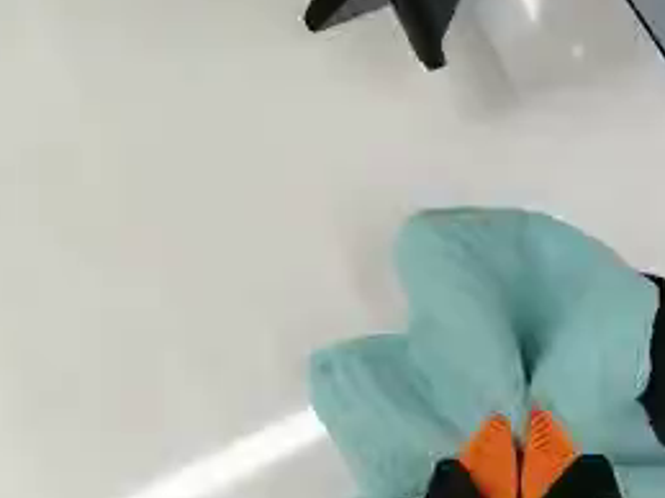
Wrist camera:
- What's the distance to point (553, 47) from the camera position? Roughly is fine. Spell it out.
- Thirty-two centimetres.
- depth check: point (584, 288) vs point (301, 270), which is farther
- Point (301, 270).
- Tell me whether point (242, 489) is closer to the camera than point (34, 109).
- Yep.
